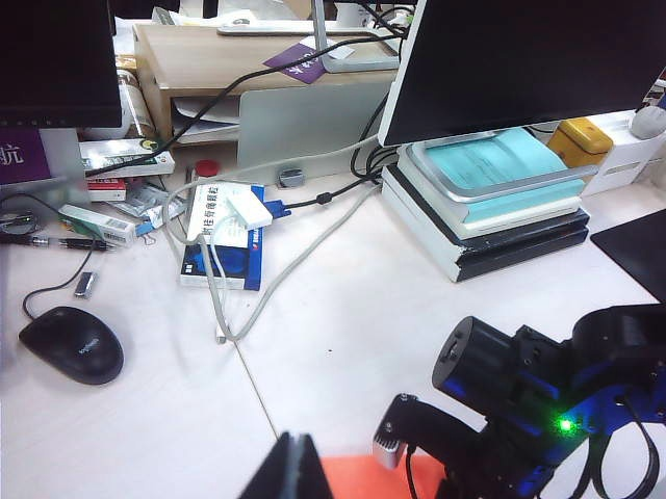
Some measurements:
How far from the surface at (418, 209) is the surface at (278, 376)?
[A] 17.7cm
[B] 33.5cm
B
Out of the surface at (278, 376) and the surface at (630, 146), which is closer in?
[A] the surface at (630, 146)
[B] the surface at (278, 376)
B
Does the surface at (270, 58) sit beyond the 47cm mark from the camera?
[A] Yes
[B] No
A
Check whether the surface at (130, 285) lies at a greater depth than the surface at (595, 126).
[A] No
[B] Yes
A
